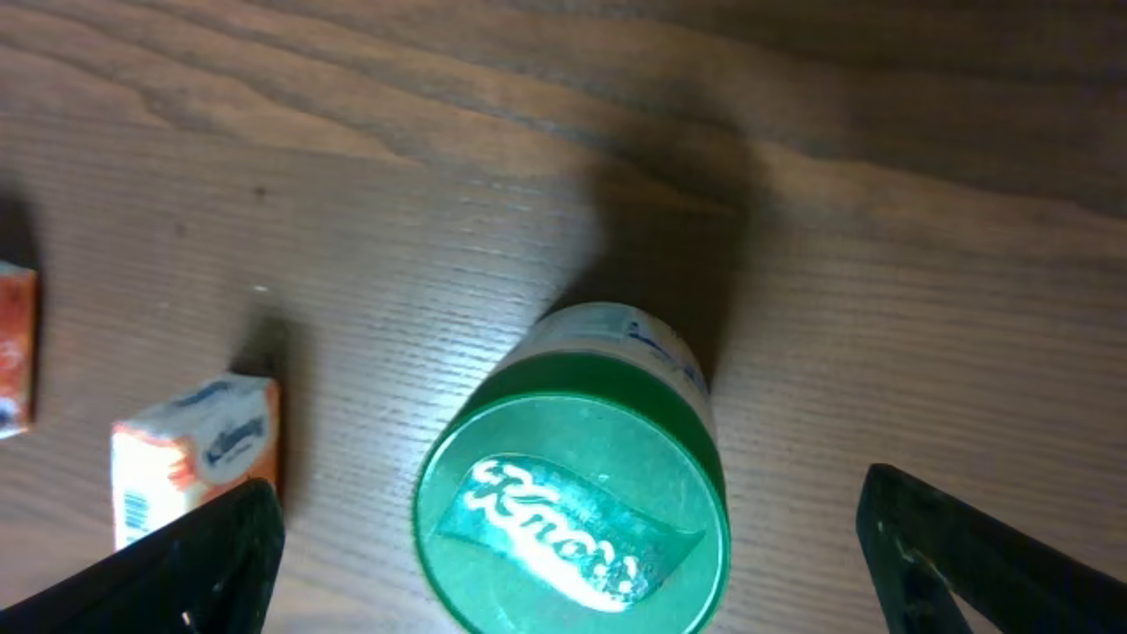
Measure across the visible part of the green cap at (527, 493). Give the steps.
Real size ≈ 6.2 cm
Endpoints: (416, 493), (722, 493)
Apparent size = 722 − 416 = 306 px
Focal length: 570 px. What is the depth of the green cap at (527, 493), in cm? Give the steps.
Distance = focal length × real size ÷ apparent size = 570 × 6.2 ÷ 306 = 11.5 cm
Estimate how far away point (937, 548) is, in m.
0.075
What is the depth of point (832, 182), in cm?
16.8
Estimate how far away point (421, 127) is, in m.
0.186
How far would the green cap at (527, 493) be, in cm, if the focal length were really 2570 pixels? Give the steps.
Distance = focal length × real size ÷ apparent size = 2570 × 6.2 ÷ 306 = 52.1 cm
